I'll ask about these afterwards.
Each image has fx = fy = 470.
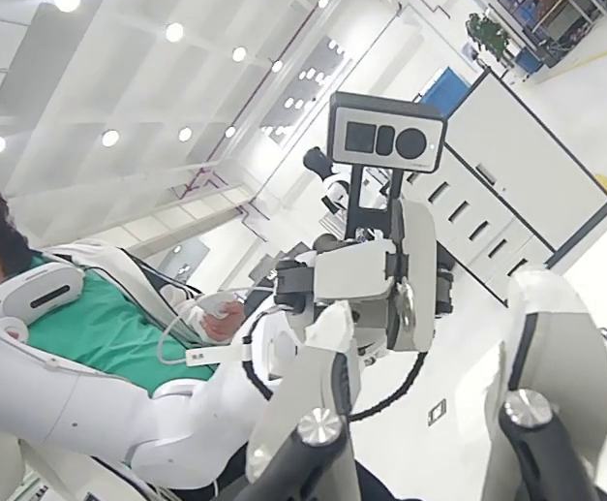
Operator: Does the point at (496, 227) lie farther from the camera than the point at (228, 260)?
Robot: no
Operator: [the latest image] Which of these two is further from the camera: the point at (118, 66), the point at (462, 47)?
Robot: the point at (462, 47)
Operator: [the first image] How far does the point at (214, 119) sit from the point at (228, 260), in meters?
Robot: 1.9 meters
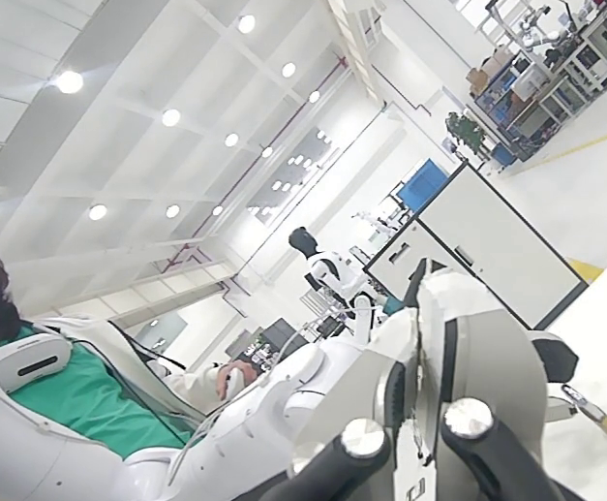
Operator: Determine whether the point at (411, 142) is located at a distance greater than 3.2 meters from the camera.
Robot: yes
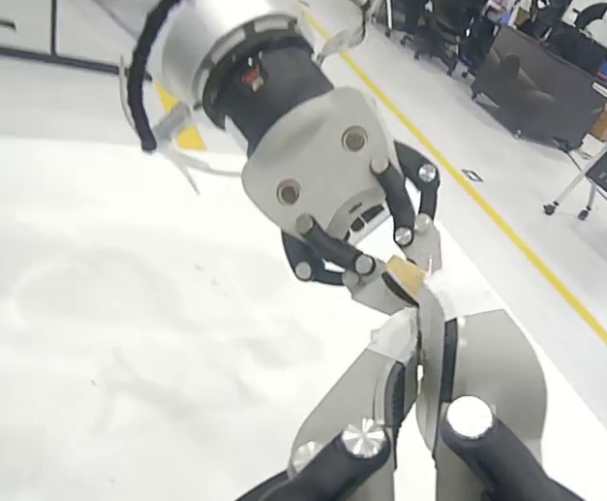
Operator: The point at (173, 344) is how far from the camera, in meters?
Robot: 0.4 meters
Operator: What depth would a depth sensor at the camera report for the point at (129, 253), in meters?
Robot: 0.5 meters
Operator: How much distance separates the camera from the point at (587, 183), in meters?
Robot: 3.6 meters
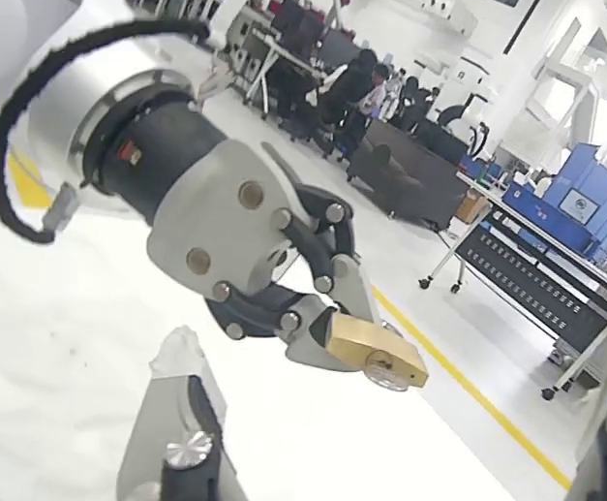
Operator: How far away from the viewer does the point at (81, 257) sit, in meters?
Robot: 0.5 meters
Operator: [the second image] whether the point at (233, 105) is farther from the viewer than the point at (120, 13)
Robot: yes
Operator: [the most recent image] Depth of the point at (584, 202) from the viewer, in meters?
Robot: 5.8 meters
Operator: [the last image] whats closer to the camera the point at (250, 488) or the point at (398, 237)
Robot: the point at (250, 488)
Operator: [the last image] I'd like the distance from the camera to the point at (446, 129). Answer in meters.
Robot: 4.4 meters
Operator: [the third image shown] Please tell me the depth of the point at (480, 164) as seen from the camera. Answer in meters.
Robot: 3.0 meters
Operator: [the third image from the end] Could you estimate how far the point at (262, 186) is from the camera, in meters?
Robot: 6.7 meters
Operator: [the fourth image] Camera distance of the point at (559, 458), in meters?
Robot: 1.8 meters
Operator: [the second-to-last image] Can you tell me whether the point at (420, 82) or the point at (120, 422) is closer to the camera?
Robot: the point at (120, 422)
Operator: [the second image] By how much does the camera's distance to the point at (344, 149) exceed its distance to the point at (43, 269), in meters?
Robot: 1.2 meters
